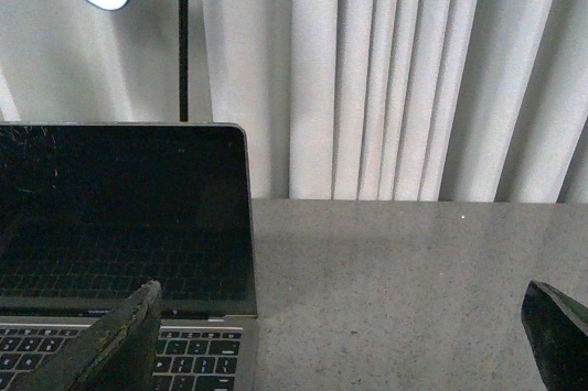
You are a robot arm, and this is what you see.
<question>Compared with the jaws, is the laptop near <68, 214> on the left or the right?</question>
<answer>left</answer>
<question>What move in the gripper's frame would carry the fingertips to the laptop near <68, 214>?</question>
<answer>left by 7.4 inches, then down by 4.5 inches, then forward by 8.4 inches</answer>
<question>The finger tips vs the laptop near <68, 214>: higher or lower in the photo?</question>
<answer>lower</answer>
